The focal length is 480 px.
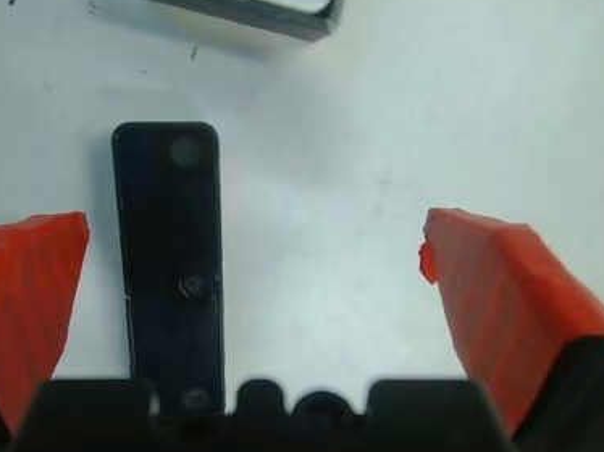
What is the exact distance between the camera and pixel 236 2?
0.118m

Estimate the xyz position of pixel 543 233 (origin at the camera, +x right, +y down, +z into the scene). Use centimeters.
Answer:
(8.4, 0.3, 17.8)

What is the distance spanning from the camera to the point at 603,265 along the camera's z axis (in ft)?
0.615

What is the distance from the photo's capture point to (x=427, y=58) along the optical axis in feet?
0.501

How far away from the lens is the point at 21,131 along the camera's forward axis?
0.128 m

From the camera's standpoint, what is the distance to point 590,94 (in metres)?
0.170

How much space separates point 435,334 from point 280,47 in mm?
110

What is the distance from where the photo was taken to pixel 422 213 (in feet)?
0.537

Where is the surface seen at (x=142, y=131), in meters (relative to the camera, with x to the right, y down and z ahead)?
(-0.041, -0.024, 0.124)

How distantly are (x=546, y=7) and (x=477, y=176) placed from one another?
2.09 inches

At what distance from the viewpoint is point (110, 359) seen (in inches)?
5.75

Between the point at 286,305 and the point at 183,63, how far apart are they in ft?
0.262

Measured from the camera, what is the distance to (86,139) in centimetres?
13.2

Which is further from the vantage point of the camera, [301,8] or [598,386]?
[301,8]

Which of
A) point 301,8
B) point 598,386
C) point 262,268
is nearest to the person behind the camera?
point 598,386

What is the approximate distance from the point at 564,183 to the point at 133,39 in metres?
0.146

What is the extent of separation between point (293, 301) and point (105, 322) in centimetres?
6.0

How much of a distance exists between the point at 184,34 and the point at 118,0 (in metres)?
0.019

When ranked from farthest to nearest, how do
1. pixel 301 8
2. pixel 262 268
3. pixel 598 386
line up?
pixel 262 268 > pixel 301 8 > pixel 598 386

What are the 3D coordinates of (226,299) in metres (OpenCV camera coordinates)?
(-0.024, 0.024, 0.152)

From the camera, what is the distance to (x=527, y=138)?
16.7cm

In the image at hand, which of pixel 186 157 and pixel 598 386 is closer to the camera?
pixel 598 386

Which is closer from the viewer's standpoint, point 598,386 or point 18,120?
point 598,386
